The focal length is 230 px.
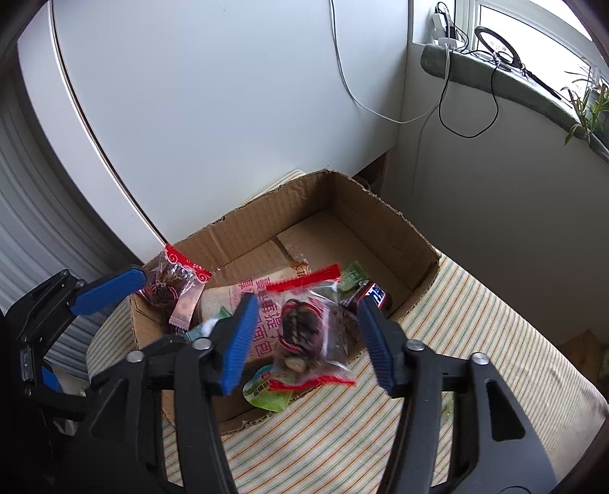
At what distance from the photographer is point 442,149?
0.490 meters

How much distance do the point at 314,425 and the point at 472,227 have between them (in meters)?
0.630

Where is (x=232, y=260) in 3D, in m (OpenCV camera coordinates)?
(-0.084, 0.024, 0.262)

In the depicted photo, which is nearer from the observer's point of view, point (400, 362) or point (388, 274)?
point (400, 362)

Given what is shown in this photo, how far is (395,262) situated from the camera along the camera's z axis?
0.232 meters

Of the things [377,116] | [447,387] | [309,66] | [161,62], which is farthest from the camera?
[377,116]

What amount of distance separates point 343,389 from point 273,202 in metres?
0.199

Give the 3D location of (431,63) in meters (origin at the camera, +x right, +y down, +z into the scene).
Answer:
(0.283, -0.399, 0.359)

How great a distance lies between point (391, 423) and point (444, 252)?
65.4cm

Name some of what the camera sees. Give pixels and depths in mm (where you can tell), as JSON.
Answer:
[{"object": "dark chocolate bar", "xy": [371, 296]}, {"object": "green jelly cup", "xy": [267, 391], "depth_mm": 129}, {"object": "open cardboard box", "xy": [381, 224], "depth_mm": 231}, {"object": "striped cloth", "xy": [343, 437], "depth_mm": 147}]

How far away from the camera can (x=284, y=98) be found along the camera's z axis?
280 millimetres

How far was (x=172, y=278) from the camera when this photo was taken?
183mm

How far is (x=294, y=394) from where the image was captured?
0.124m

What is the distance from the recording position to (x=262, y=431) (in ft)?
0.502

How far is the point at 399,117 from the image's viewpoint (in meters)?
0.534

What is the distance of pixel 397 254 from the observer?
22.7 cm

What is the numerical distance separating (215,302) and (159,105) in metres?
0.201

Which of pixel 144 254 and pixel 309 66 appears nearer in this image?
pixel 144 254
